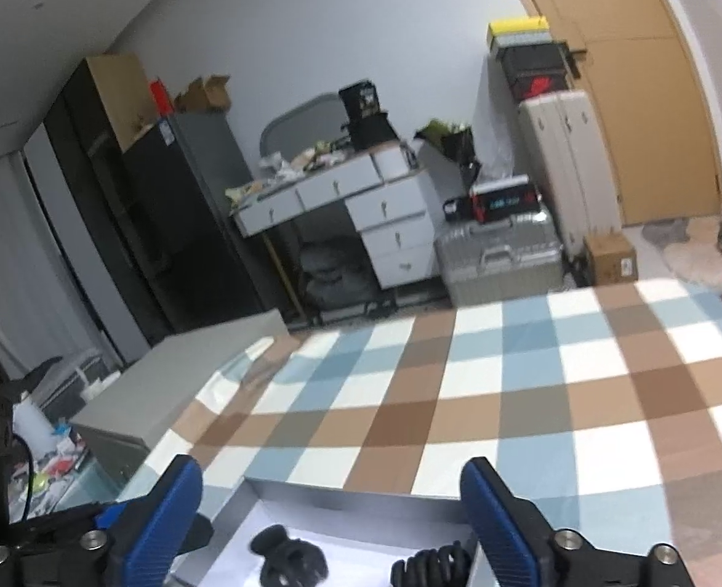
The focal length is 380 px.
**between pixel x=302, y=302 and pixel x=613, y=325 which is further from camera
Return JSON.**
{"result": "pixel x=302, y=302"}

**between pixel x=168, y=307 and pixel x=121, y=458 which is further from camera
Return JSON.**
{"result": "pixel x=168, y=307"}

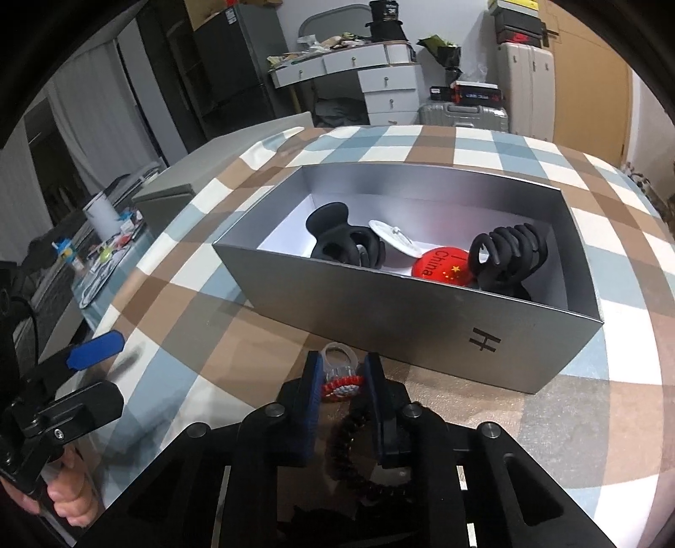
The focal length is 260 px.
**between pixel x=150, y=212 and pixel x=214, y=412 which is further from camera
Return JSON.**
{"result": "pixel x=150, y=212"}

**between pixel x=297, y=271 and pixel x=433, y=112 which is further from camera
Return JSON.**
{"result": "pixel x=433, y=112"}

